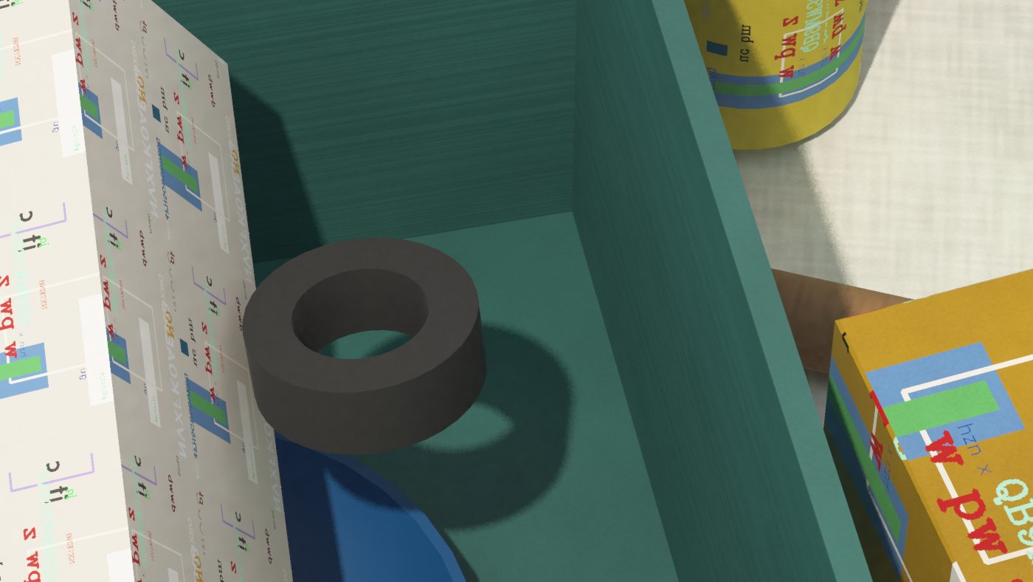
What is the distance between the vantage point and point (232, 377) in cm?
90.0

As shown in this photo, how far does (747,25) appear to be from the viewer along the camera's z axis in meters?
1.059

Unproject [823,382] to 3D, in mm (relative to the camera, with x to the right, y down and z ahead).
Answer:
(83, 25, 1056)

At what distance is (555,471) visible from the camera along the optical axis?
3.390ft

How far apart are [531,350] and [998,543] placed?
0.241m

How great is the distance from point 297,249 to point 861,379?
24.8 cm

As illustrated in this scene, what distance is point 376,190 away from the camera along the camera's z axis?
3.490 feet

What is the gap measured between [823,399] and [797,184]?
0.249ft

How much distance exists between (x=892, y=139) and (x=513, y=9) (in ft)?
0.472

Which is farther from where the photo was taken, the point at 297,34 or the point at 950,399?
the point at 297,34

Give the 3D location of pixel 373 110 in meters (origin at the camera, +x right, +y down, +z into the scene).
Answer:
(-0.038, -0.048, 1.038)

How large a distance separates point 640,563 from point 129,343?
217mm

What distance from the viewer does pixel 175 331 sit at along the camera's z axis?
0.870 m

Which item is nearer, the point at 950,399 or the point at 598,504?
the point at 950,399

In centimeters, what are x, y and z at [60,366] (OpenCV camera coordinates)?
(-9.7, 1.6, 83.1)

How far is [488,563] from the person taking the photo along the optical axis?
101.5 cm

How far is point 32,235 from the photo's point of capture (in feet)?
2.761

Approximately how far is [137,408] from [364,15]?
0.201 meters

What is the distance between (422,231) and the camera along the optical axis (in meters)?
1.082

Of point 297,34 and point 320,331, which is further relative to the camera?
point 297,34

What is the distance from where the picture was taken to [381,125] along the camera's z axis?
3.424 feet
